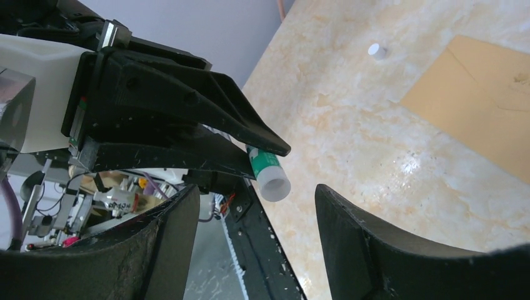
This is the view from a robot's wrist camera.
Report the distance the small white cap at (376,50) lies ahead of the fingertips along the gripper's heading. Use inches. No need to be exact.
13 inches.
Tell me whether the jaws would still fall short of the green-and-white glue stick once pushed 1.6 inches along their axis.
No.
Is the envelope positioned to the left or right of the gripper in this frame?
Right.
